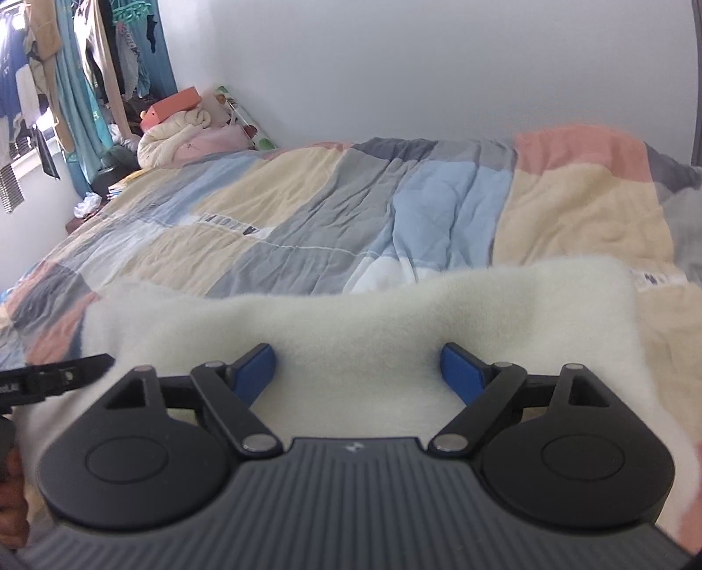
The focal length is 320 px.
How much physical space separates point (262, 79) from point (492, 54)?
1.20 m

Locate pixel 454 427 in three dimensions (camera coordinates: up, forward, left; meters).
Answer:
(-0.034, 0.063, -0.021)

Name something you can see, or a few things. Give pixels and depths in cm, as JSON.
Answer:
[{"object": "rolled blanket", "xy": [176, 132], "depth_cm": 150.7}]

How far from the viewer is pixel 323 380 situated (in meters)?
0.12

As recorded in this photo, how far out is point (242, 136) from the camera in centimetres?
163.2

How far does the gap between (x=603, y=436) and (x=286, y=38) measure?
1.83 m

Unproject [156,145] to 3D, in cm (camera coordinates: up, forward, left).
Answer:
(69.1, 147.5, 110.6)

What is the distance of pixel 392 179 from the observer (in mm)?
473

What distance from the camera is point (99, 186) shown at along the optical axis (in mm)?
1443

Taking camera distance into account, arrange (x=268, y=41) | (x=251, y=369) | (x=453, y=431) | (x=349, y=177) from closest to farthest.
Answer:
(x=453, y=431)
(x=251, y=369)
(x=349, y=177)
(x=268, y=41)

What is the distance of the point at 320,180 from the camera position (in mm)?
518

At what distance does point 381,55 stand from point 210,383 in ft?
5.07

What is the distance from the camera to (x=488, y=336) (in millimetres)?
126

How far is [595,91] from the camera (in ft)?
3.04

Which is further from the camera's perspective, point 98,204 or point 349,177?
point 98,204

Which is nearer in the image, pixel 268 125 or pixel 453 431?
pixel 453 431

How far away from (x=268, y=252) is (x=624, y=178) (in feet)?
1.57

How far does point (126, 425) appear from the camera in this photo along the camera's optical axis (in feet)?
0.17
